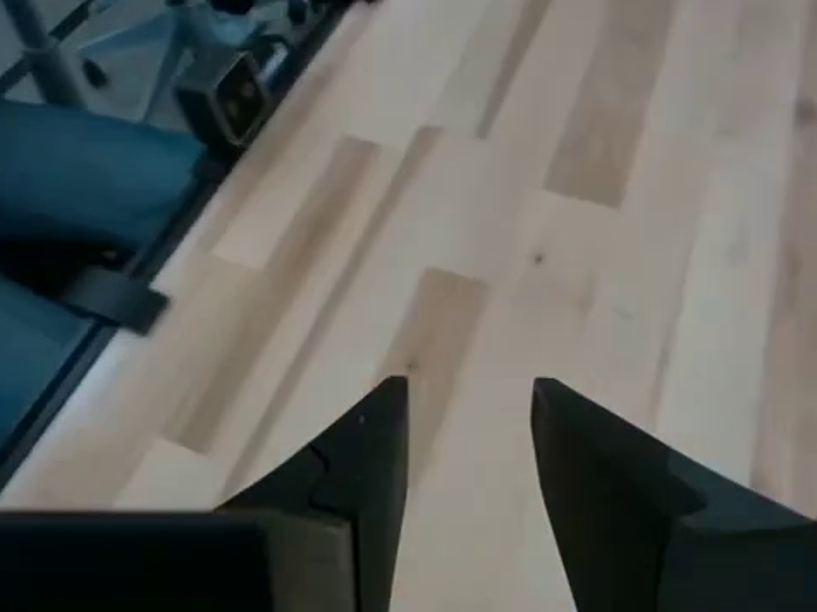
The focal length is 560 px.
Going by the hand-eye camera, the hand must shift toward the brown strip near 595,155 up.
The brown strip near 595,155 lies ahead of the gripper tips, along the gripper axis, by 26.1 cm.
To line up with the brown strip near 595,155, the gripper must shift right.
